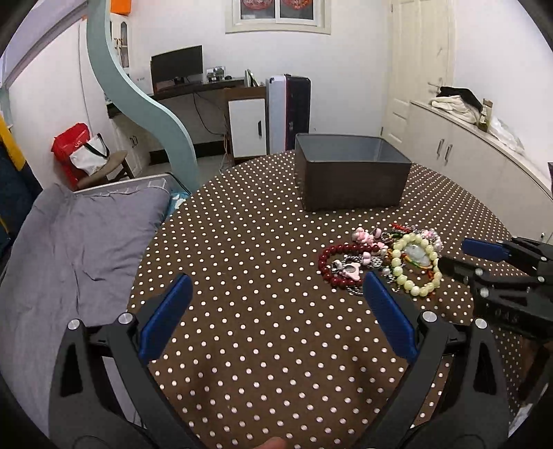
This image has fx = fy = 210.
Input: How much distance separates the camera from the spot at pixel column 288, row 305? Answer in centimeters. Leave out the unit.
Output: 16.5
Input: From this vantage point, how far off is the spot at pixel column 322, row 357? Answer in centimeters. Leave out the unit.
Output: 12.8
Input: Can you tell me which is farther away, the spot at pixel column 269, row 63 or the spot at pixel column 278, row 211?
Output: spot at pixel column 269, row 63
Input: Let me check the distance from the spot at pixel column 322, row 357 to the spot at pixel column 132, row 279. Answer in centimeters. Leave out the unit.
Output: 47.2
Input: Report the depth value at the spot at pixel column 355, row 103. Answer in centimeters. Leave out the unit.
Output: 203.5
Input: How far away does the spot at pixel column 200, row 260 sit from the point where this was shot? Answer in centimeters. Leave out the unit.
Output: 20.3
